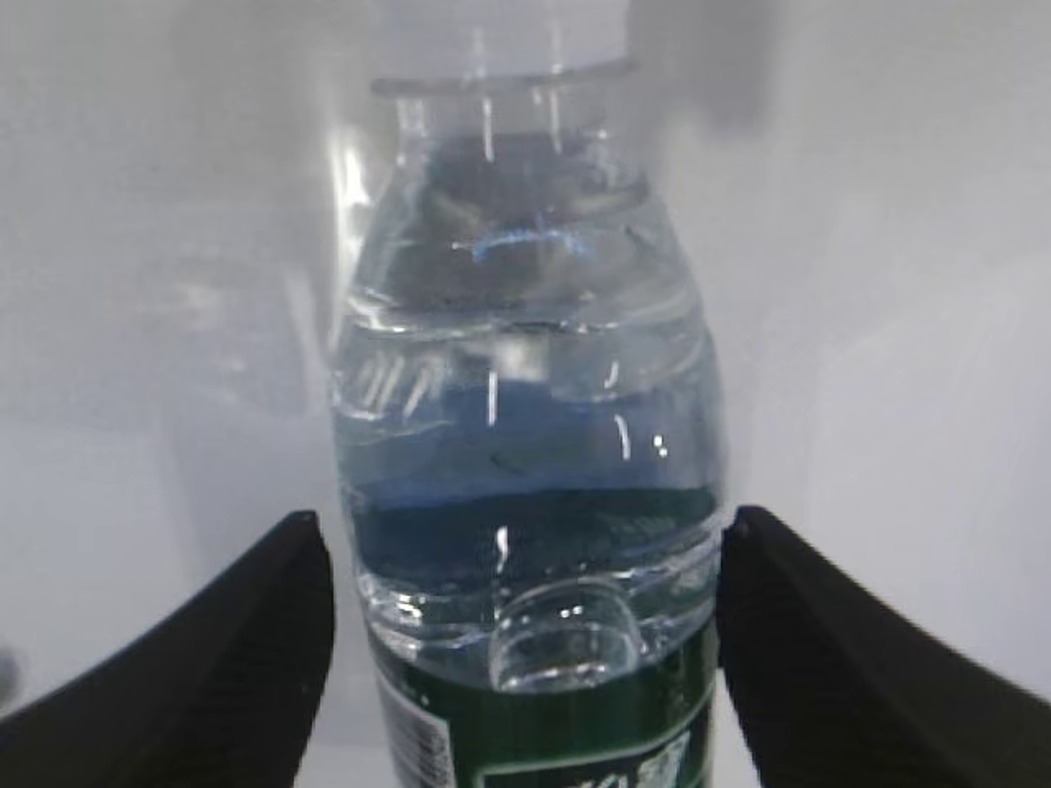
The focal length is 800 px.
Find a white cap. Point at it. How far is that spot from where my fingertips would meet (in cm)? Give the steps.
Where the fingertips would meet: pixel (522, 532), depth ≈ 12.1 cm
White cap: pixel (432, 40), depth ≈ 12.5 cm
Forward = object depth - fingertip depth = 12.5 - 12.1 = 0.4 cm
Right of the fingertips ≈ -1.4 cm
Down from the fingertips ≈ -7.5 cm
Distance = √(forward² + right² + down²) = √(0.4² + (-1.4)² + (-7.5)²) = 7.6 cm
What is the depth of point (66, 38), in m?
0.118
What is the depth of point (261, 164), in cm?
13.0
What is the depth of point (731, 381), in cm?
16.2
